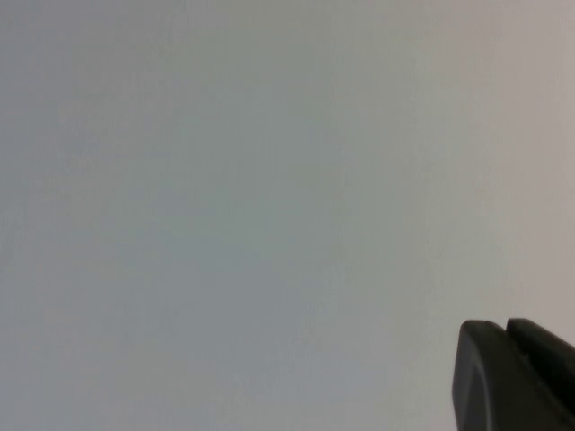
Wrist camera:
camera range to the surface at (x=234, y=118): 17 in
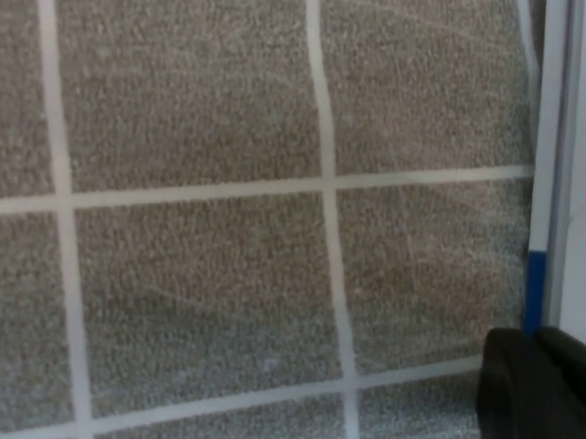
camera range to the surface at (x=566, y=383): 4 in
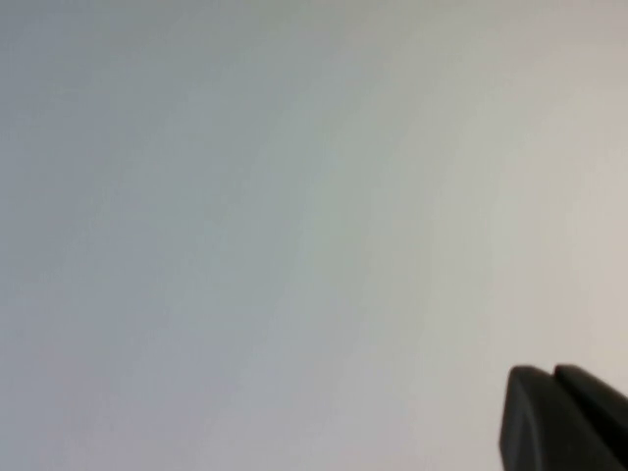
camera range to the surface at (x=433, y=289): 16 in
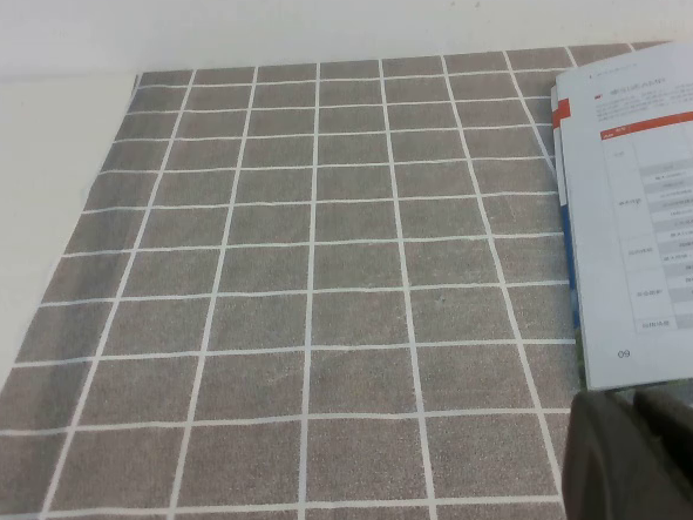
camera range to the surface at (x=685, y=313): 13 in
